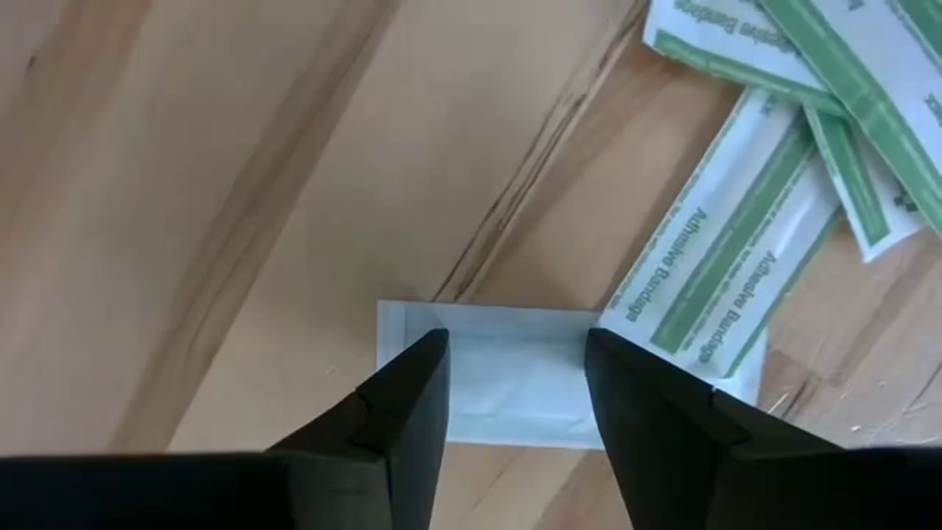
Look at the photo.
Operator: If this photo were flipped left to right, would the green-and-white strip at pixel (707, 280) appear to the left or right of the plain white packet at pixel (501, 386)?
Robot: left
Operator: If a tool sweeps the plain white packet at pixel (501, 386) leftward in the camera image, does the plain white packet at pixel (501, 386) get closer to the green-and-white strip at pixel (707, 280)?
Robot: no
